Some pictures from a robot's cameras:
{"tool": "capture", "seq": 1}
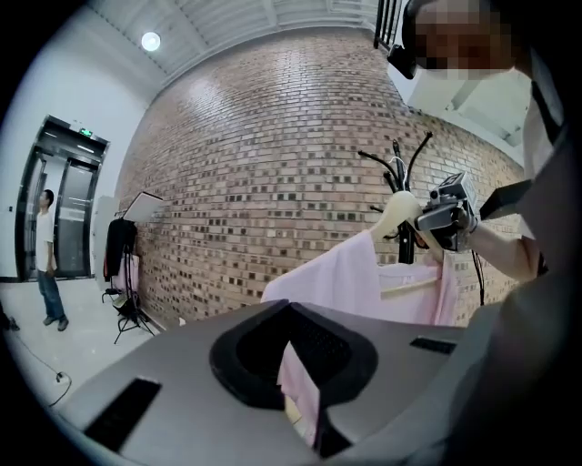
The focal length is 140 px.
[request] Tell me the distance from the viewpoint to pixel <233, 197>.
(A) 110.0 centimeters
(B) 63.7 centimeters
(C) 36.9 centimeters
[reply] (A)
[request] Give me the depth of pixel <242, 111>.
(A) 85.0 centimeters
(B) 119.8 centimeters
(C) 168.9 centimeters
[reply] (B)
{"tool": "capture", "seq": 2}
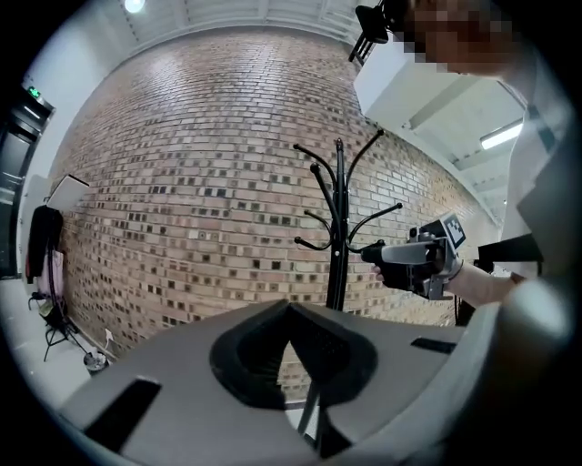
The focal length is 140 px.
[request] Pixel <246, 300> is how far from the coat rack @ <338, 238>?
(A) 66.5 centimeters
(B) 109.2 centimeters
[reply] (A)
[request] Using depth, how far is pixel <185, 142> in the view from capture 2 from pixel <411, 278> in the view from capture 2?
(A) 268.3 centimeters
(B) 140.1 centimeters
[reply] (B)
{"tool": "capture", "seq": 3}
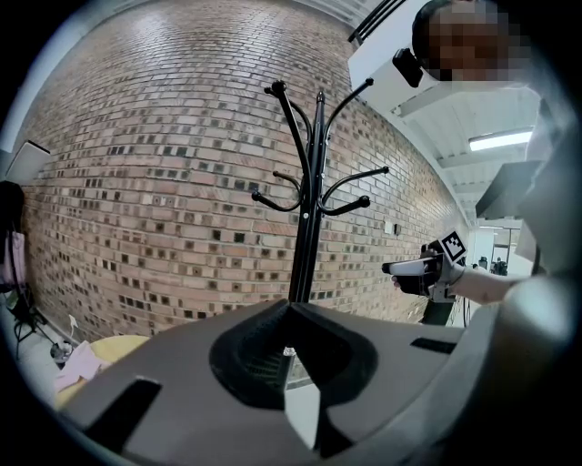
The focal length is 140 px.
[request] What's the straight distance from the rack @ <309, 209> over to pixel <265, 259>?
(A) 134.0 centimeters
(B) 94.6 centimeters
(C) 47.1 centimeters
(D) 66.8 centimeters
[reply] (C)
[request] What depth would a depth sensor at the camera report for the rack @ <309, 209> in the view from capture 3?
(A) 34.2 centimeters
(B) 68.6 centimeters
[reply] (A)
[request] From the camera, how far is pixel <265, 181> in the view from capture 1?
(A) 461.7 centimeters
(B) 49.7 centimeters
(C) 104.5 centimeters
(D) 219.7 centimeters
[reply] (C)
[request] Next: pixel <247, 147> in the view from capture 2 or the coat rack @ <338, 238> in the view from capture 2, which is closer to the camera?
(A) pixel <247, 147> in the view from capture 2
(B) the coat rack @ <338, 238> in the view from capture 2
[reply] (B)
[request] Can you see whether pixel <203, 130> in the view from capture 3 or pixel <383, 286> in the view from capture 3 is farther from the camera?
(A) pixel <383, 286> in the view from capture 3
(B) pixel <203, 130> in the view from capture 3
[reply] (A)
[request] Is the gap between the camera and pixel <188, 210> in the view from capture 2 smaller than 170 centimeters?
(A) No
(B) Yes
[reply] (B)
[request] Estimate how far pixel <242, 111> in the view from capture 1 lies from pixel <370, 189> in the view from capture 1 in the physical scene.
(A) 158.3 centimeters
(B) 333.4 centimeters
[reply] (A)
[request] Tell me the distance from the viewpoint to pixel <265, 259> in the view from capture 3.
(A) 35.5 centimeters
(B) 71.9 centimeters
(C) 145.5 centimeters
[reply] (B)
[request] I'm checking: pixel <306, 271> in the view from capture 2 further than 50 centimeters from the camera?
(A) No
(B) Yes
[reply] (B)
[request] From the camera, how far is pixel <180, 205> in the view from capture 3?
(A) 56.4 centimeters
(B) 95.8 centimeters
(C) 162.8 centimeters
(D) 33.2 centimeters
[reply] (A)
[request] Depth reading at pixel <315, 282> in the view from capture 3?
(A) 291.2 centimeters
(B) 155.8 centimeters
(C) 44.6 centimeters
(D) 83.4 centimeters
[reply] (D)
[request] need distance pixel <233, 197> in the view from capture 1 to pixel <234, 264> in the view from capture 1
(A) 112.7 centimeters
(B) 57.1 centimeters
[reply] (B)
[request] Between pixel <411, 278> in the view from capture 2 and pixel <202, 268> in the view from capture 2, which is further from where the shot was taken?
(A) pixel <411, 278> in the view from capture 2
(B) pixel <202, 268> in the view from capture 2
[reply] (B)
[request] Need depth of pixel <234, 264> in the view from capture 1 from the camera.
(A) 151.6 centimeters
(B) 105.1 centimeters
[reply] (B)
